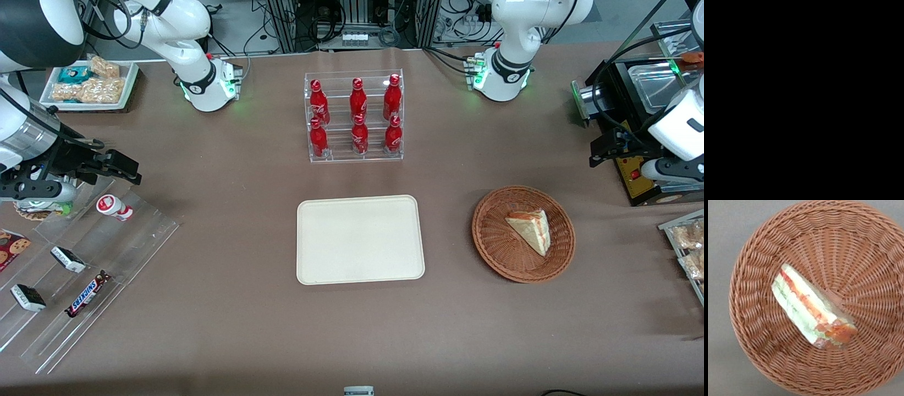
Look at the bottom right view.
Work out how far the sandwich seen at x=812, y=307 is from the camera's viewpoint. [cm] Approximately 47.5 cm
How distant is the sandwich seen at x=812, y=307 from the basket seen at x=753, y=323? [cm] Approximately 12.6 cm
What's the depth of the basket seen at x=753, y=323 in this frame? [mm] Approximately 561 mm
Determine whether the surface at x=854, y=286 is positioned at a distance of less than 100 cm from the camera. Yes
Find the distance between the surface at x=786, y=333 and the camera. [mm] Approximately 580 mm
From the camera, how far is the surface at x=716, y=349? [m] Approximately 0.603 m
